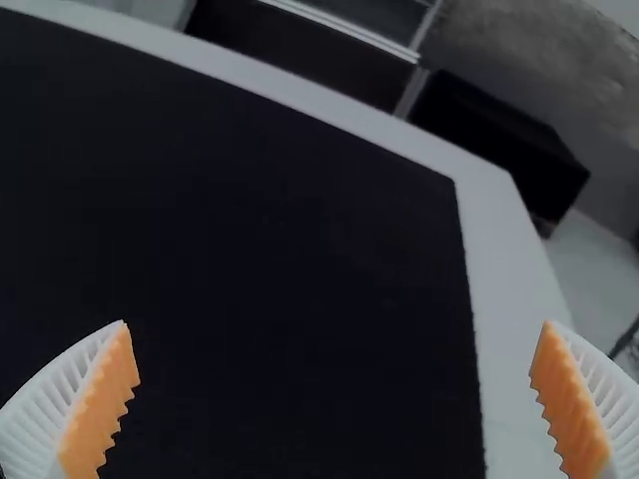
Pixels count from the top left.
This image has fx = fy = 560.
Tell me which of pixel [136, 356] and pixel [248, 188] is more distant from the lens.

Pixel [248, 188].

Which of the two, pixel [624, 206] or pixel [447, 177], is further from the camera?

Pixel [624, 206].

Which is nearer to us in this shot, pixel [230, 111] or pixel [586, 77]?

Pixel [230, 111].

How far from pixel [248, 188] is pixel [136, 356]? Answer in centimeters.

About 28.6 cm.

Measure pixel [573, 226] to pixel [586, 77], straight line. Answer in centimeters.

About 120.2 cm.

